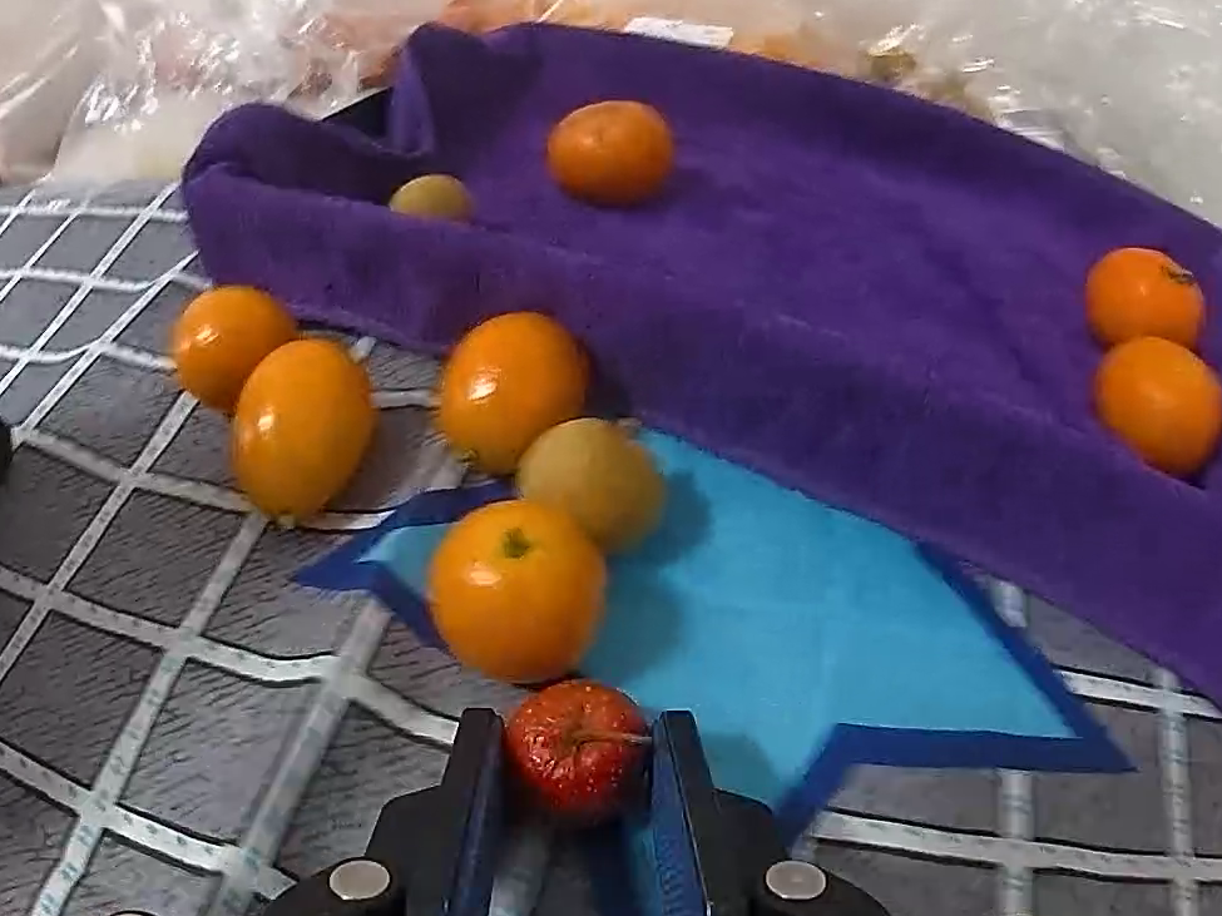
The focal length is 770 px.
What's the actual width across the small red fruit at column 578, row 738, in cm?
Roughly 2.0 centimetres.
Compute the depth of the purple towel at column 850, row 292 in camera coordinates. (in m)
Somewhere near 0.213 metres.
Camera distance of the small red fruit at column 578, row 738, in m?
Around 0.110 metres.
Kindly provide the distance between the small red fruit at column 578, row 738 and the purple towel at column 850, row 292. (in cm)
Close to 16.6 centimetres.
